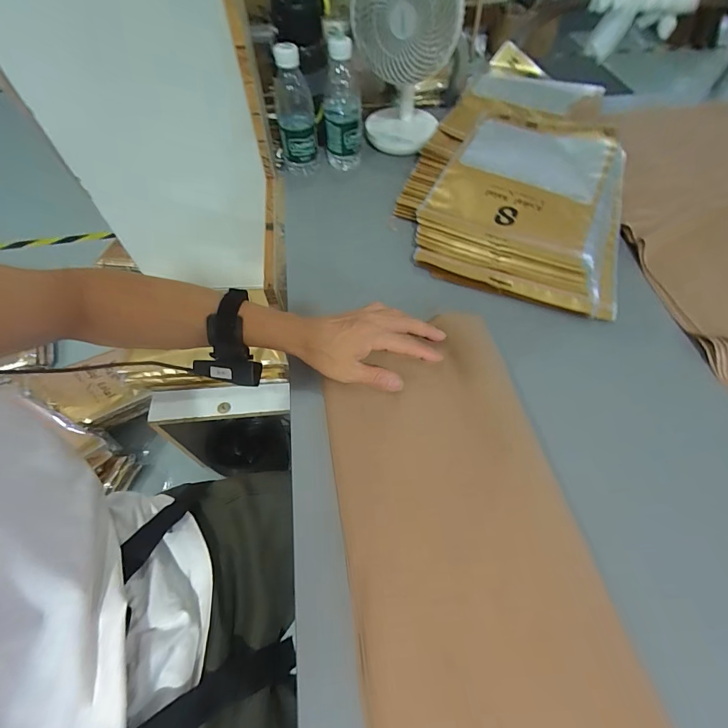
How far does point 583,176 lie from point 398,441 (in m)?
0.541

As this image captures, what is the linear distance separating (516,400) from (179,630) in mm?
405

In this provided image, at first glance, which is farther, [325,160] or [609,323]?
[325,160]

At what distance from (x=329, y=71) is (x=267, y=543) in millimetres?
692

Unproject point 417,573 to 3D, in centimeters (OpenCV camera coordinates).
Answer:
(5.9, 23.0, 40.3)

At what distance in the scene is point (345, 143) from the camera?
2.014ft

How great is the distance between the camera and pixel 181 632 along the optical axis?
0.351m

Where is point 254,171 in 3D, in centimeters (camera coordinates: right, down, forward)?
(-19.9, -34.9, 66.5)

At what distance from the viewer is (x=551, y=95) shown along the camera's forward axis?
2.429 feet

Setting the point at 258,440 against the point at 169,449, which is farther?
the point at 169,449

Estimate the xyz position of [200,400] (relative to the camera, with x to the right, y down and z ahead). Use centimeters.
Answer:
(-37.0, 8.2, 82.8)

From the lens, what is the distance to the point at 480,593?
0.385 meters

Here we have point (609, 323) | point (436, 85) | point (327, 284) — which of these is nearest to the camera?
point (609, 323)

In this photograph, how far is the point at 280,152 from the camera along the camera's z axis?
32.33 inches

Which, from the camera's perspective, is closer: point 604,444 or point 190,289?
point 190,289

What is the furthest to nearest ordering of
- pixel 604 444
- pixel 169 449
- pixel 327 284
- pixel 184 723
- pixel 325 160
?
pixel 169 449 → pixel 327 284 → pixel 325 160 → pixel 604 444 → pixel 184 723

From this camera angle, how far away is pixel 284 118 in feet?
2.025

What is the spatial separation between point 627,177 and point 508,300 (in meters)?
0.350

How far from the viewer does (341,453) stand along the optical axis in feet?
1.433

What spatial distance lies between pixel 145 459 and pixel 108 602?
2.848 ft

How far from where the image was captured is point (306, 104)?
587 millimetres

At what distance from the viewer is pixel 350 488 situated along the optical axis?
432 millimetres

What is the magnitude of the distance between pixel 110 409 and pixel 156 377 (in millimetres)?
374
